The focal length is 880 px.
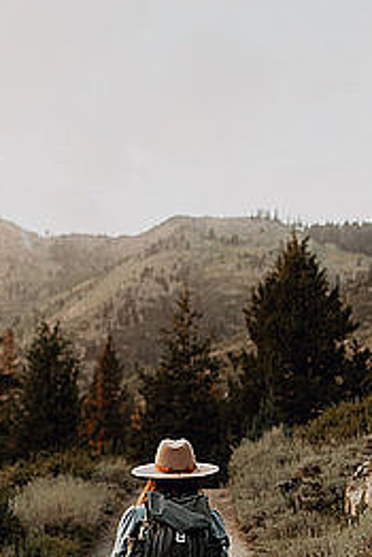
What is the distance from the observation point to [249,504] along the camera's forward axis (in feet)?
51.4

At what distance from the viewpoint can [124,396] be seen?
5079cm

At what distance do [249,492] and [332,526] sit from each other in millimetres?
5621

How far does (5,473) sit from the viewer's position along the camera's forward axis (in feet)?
72.8

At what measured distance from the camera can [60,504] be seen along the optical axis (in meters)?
15.6

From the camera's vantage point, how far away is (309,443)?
2028cm

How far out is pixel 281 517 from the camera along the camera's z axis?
1353 cm

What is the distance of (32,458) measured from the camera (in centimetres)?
2979

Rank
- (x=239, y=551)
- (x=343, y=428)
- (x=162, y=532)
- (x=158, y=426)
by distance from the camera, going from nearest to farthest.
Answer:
(x=162, y=532) → (x=239, y=551) → (x=343, y=428) → (x=158, y=426)

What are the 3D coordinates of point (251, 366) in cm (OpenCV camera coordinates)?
(216, 293, 2892)

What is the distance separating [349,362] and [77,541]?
15.0 m

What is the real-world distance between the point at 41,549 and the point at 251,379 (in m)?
17.3

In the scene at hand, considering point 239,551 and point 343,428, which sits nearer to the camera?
point 239,551

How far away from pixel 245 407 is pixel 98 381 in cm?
1542

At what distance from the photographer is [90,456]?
29666mm

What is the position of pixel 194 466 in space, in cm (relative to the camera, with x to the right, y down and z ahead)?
(5, 101, 464)

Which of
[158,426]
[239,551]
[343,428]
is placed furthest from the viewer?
[158,426]

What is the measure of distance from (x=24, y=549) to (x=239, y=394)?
62.9 feet

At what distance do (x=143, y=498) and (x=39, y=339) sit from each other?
3183 centimetres

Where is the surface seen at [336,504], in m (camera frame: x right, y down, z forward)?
(2.35, 3.53, 13.50)

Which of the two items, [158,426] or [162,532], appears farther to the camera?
[158,426]

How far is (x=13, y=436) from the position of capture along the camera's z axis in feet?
115

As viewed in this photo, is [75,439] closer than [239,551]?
No
